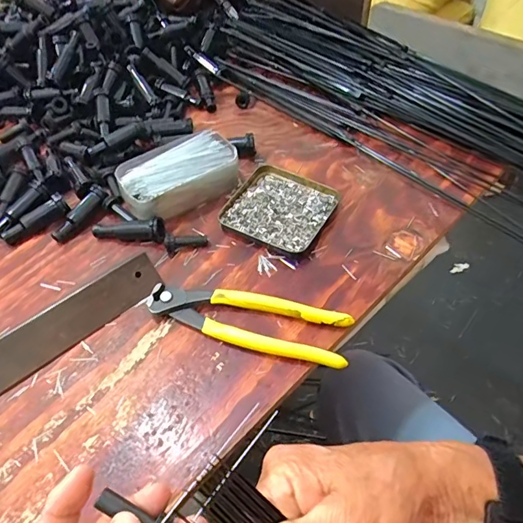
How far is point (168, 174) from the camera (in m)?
0.442
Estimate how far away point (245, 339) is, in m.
0.356
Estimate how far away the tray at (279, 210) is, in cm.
44.8
